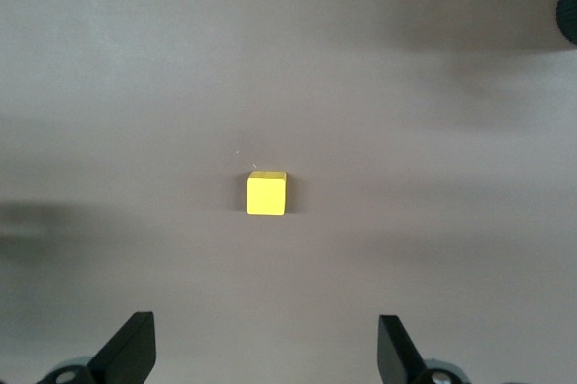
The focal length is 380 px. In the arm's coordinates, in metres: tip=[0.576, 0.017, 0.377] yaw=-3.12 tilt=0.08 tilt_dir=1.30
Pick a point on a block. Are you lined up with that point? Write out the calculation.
Block: at (266, 194)
Where the gripper would land: (291, 175)
Offset right in the image: about -0.030 m
Offset up in the image: about -0.016 m
Image right, in the arm's axes = (cos(yaw), sin(yaw)) = (cos(-3.12), sin(-3.12)) = (-1.000, -0.022)
Image up, in the arm's axes = (-sin(yaw), cos(yaw)) = (0.022, -1.000)
Move = offset right * image right + offset up * image up = -0.030 * (-1.000, -0.022) + (-0.016) * (0.022, -1.000) = (0.030, 0.017) m
New position = tip + move = (0.576, 0.017) + (0.030, 0.017) = (0.606, 0.034) m
Distance to move = sqrt(0.030^2 + 0.017^2) = 0.034 m
Lined up (within 0.02 m)? 0.034 >= 0.02, so no
